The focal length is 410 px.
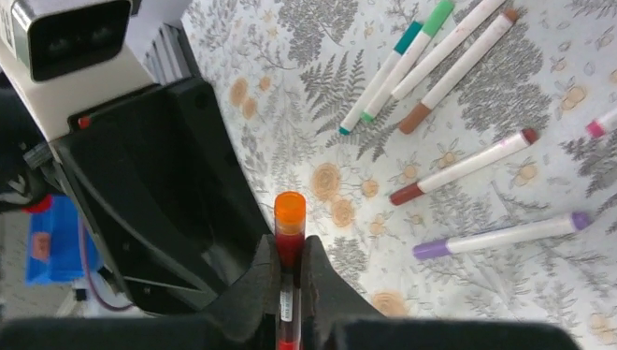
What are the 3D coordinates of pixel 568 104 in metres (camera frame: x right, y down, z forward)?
(0.180, -0.049, 0.286)

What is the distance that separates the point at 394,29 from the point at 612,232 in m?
0.251

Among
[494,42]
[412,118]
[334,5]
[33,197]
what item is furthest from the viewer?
[334,5]

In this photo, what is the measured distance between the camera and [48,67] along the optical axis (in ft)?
0.525

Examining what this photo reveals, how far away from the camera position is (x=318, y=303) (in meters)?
0.082

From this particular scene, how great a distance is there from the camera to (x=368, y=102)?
0.397 m

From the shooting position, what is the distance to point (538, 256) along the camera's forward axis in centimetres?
28.2

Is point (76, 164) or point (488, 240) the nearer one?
point (76, 164)

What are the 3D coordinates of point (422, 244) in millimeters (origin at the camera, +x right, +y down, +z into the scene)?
(94, 58, 335)

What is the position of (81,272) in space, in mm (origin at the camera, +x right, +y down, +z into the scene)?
(-467, 201, 803)

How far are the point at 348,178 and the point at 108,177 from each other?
27.2 cm

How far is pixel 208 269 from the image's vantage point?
179mm

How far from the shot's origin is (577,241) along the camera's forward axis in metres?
0.269

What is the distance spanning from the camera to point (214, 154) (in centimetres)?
19.8

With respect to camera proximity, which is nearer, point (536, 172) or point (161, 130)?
point (161, 130)

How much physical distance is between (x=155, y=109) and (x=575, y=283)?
0.911 feet

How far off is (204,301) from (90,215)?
0.066m

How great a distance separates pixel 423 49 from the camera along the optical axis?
0.369m

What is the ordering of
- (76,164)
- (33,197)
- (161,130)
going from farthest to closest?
(33,197) → (161,130) → (76,164)

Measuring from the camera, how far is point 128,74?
0.190 meters

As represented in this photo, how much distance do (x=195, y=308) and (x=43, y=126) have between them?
0.356 ft

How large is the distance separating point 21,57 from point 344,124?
294 millimetres

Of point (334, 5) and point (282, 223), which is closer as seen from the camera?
point (282, 223)
